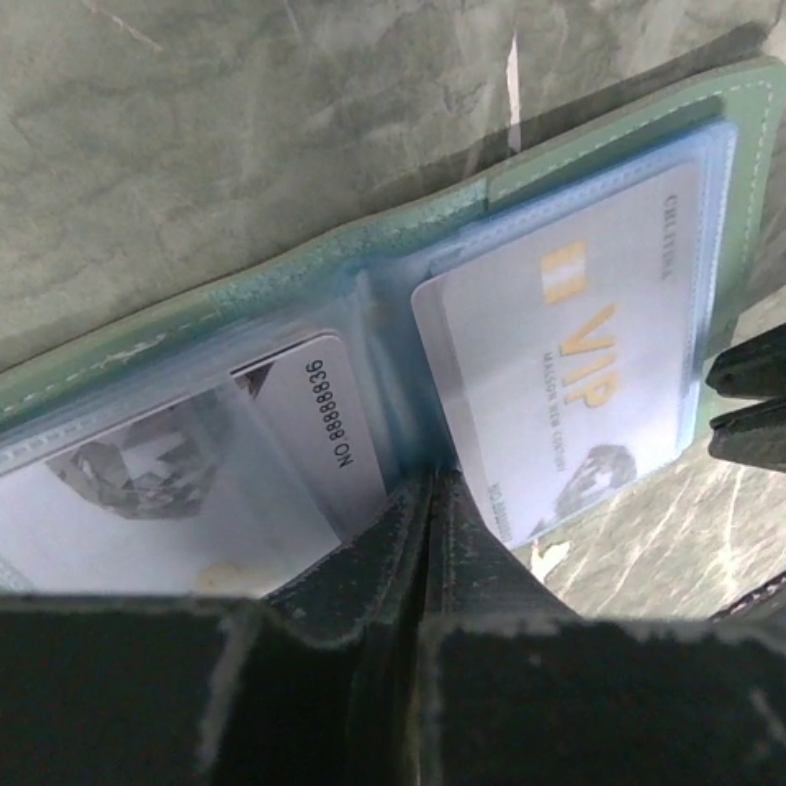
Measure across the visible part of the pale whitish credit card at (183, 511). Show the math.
True size ≈ 5.5 cm
Edge pixels: (30, 580), (367, 429)
Apparent size = √((367 - 30)² + (580 - 429)²) = 369 px
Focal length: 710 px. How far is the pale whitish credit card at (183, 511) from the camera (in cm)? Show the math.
Distance = focal length × true size / apparent size = 710 × 5.5 / 369 = 10.6 cm
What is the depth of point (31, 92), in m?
0.077
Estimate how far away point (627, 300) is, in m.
0.133
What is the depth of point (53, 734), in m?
0.030
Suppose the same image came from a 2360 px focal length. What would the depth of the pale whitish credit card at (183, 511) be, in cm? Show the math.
Distance = focal length × true size / apparent size = 2360 × 5.5 / 369 = 35.2 cm
